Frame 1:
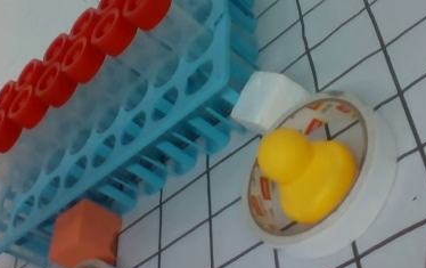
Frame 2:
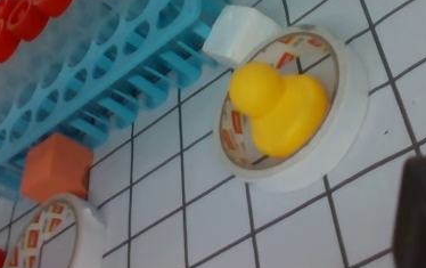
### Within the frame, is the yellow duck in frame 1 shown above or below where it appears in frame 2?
Below

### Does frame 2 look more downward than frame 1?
Yes

